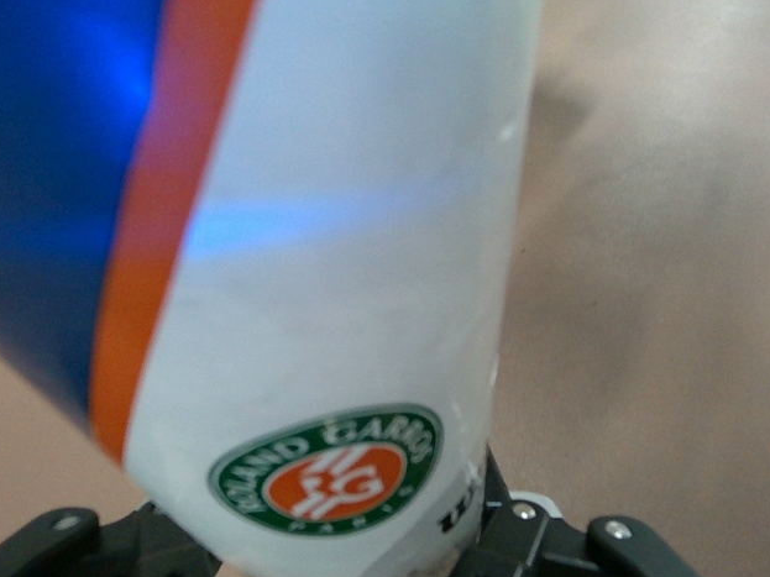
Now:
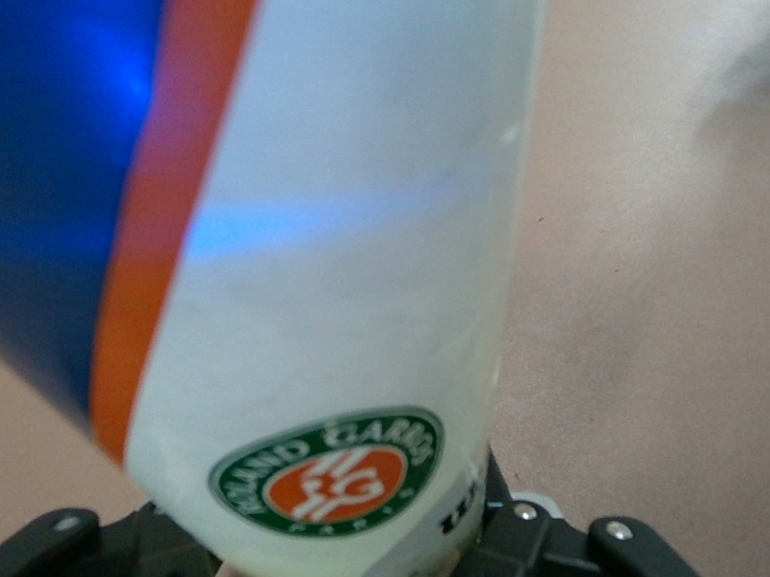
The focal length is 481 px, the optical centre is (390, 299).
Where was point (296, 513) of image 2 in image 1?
moved
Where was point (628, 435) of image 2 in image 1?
[602, 470]
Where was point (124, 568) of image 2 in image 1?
on the gripper
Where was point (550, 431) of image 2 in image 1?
[528, 467]
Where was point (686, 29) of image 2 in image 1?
[668, 52]
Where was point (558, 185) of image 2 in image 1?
[540, 215]
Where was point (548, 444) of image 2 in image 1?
[525, 479]
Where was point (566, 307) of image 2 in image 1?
[546, 340]
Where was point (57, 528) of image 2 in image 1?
on the gripper
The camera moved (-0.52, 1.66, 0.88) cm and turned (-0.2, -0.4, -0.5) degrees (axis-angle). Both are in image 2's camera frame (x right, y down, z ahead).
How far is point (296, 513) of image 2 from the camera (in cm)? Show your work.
Same point in image 1: it moved, so can't triangulate
Depth: about 7.1 cm
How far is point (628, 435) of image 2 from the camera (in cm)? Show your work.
Same point in image 1: (602, 470)
Lens distortion: small
With the camera's turn undone = (602, 470) rotated by (0.2, 0.4, 0.5) degrees = (604, 470)
Parallax in y = 470 - 435 = 35 px
Pixels from centre = 470 - 299 = 171 px
Depth = (focal length * move down - pixels from centre * move ahead) / parallax = (481 * 1.66 - 171 * 0.88) / 35 = (798.46 - 150.48) / 35 = 647.98 / 35 = 18.5 cm
